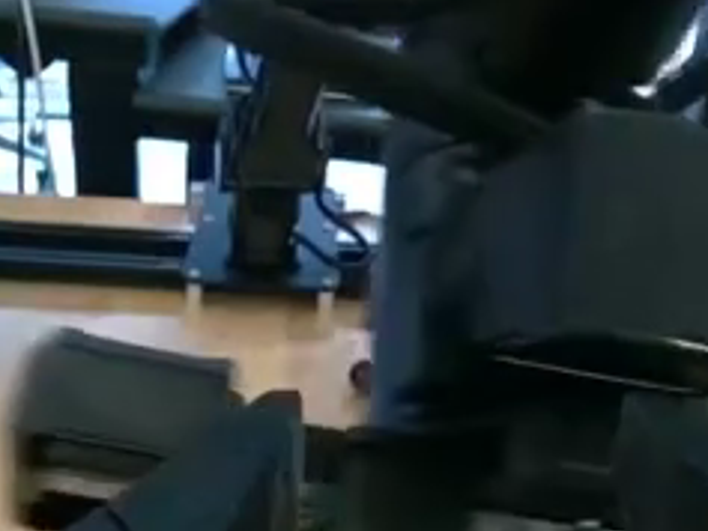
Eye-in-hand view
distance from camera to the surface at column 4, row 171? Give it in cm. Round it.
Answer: 288
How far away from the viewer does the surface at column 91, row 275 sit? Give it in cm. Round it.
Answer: 80
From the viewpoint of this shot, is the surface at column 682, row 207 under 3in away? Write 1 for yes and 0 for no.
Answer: 0
